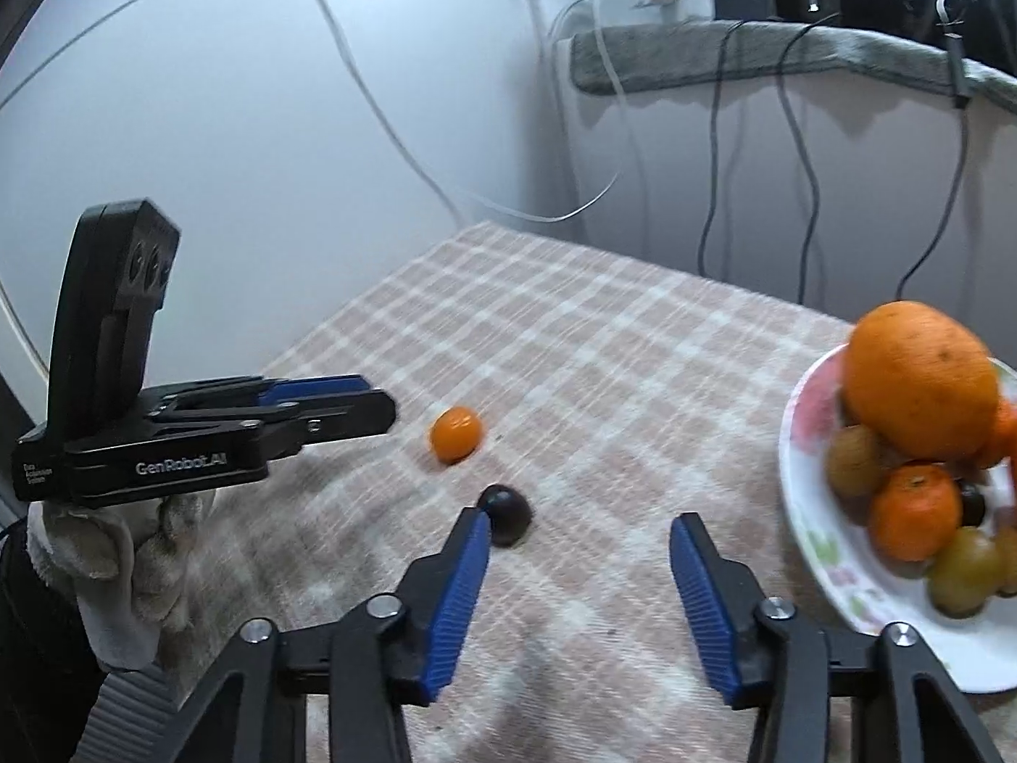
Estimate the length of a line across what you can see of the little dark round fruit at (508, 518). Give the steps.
Actual size ≈ 2.6 cm
Edge pixels: (494, 484), (518, 541)
Size in the image = √((518 - 494)² + (541 - 484)²) = 62 px
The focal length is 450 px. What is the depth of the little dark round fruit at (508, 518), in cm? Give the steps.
Distance from the camera = focal length · actual size / size in the image = 450 · 2.6 / 62 = 18.9 cm
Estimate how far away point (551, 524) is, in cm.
18.7
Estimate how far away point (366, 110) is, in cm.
31.2
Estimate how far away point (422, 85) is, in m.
0.340
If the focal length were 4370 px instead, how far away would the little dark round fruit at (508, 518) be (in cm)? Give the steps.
Distance from the camera = focal length · actual size / size in the image = 4370 · 2.6 / 62 = 183.3 cm
